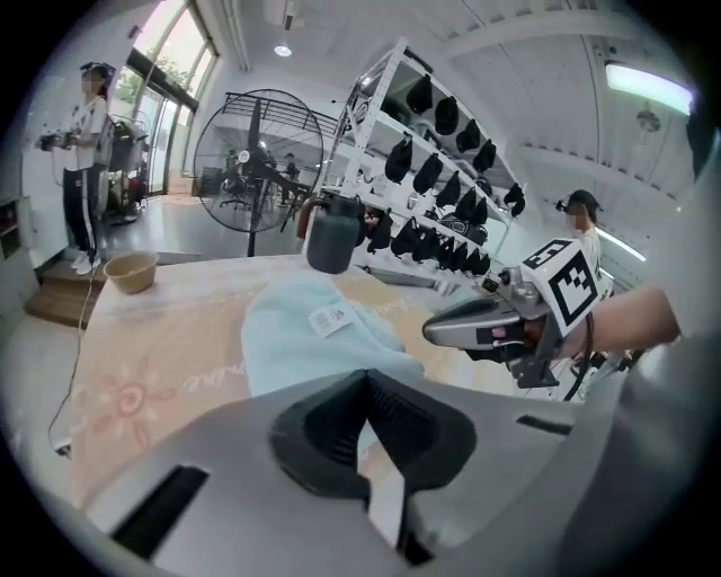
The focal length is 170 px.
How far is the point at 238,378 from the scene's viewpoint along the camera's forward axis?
0.517ft

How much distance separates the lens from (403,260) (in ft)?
3.96

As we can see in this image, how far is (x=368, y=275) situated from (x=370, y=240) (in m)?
0.46

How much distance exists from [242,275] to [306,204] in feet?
0.76

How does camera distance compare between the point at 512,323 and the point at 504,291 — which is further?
the point at 504,291

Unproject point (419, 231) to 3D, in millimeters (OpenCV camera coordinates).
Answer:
(370, -351, 1040)

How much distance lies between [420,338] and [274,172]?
99.1cm

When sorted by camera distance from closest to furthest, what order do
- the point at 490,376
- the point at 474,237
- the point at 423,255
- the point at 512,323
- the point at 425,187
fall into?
the point at 512,323, the point at 490,376, the point at 425,187, the point at 423,255, the point at 474,237

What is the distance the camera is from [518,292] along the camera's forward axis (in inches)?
5.46

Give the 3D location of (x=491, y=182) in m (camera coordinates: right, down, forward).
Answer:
(1.502, -1.209, 1.509)

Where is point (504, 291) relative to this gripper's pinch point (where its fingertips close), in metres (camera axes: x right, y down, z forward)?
(0.162, -0.047, 0.060)

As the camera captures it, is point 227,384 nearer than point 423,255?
Yes

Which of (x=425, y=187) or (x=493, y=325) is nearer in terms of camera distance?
(x=493, y=325)

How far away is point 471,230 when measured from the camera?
1535 mm

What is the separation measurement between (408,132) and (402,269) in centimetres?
87.6

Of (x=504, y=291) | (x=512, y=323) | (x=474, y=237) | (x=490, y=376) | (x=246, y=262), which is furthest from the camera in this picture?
(x=474, y=237)

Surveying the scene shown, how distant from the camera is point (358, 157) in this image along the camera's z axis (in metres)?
0.73

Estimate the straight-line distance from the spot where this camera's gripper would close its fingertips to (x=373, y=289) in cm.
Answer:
40.0

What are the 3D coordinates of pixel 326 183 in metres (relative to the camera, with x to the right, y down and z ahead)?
(-0.283, -0.809, 1.205)

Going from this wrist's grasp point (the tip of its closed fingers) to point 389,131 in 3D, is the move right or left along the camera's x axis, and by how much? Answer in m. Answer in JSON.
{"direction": "right", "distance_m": 0.140}

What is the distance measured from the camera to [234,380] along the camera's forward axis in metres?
0.15

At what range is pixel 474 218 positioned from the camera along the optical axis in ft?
3.99

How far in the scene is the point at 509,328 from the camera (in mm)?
134

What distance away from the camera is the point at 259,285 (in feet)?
1.11

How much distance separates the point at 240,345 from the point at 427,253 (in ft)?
3.96

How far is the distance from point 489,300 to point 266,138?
46.99 inches

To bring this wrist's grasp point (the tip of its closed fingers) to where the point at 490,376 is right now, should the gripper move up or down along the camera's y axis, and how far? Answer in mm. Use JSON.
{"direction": "down", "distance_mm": 147}
